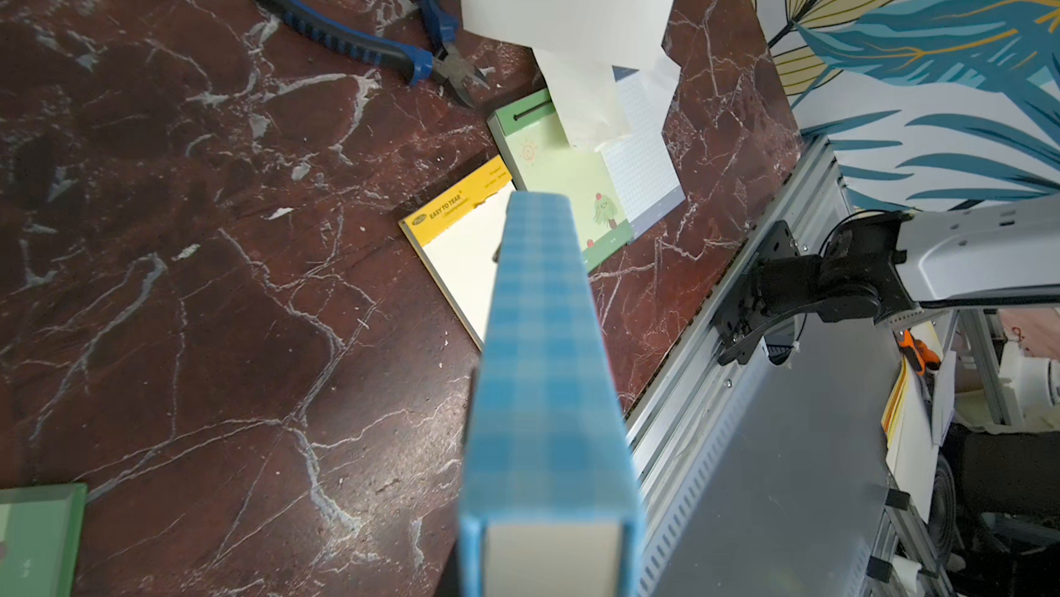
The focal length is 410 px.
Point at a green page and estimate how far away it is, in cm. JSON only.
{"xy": [547, 165], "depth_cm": 33.8}
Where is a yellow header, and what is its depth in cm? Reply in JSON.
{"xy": [429, 221], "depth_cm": 28.0}
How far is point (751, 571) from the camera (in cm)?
46.7
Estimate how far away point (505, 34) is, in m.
0.227
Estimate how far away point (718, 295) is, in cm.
48.0
